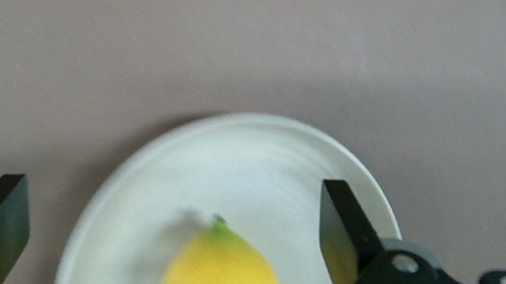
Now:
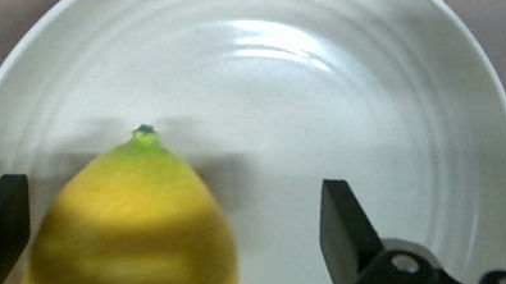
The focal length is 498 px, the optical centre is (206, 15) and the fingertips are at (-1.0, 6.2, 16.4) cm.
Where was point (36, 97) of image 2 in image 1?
[124, 211]
